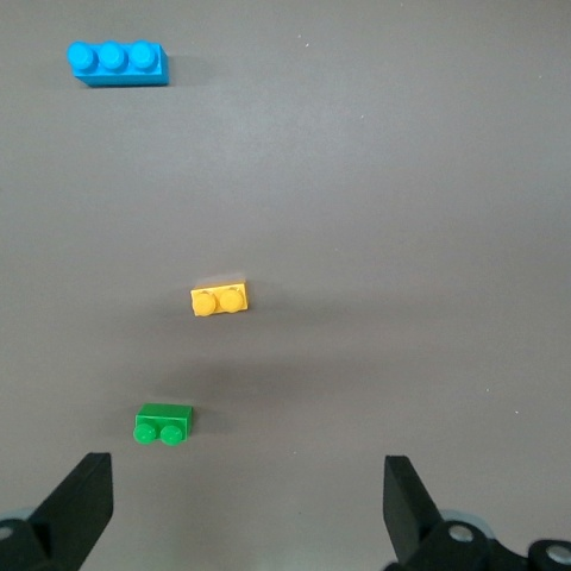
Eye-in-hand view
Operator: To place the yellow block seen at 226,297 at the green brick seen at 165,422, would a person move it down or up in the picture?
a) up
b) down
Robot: b) down
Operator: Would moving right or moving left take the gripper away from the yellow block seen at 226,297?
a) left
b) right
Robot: b) right
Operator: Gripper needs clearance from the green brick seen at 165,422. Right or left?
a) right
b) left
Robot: a) right
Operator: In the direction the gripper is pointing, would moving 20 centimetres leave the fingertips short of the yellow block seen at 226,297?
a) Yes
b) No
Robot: a) Yes
